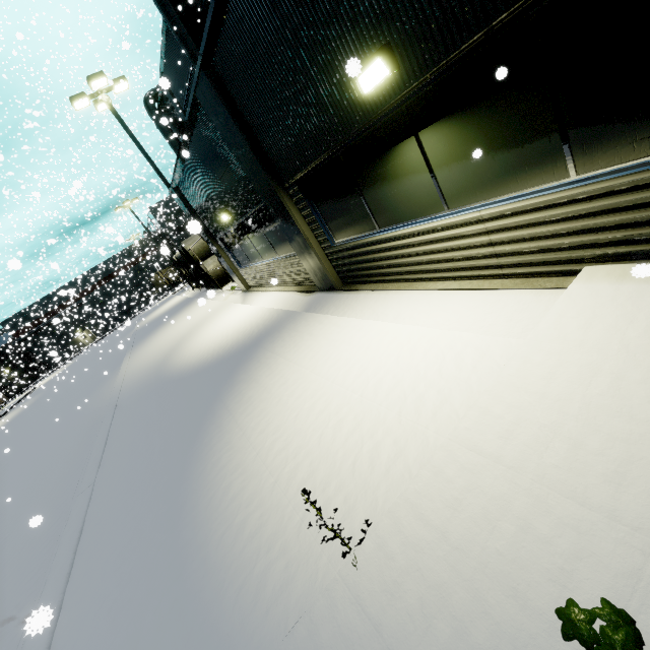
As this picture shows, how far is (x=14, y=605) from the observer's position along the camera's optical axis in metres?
4.47

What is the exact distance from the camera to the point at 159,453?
209 inches

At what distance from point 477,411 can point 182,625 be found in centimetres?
287

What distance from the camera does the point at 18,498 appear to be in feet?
27.5

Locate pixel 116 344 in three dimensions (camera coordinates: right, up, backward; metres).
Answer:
(-20.07, -1.90, -31.25)

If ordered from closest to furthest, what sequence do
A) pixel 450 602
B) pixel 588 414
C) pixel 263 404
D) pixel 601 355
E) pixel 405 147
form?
pixel 450 602 → pixel 588 414 → pixel 601 355 → pixel 405 147 → pixel 263 404

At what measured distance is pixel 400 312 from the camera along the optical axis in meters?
5.14

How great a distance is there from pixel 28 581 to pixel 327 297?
6962mm

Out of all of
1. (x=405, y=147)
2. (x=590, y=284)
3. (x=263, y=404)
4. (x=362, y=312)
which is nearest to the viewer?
(x=590, y=284)

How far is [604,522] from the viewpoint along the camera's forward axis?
1698mm

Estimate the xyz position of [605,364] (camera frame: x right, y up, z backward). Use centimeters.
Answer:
(208, -29, -241)

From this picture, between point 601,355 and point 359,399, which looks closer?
point 601,355

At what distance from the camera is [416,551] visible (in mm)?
2057

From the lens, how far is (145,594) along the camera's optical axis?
2.98 meters

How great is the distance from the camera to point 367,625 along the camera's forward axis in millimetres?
1887

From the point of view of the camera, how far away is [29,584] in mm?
4715

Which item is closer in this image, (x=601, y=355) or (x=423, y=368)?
(x=601, y=355)

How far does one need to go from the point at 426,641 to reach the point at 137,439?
6377 mm

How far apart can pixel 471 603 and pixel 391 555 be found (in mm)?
530

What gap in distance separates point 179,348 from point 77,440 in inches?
155

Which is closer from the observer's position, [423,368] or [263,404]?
[423,368]

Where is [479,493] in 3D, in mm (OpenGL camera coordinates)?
(1023, -1110, -2146)

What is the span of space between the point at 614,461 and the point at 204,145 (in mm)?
9982
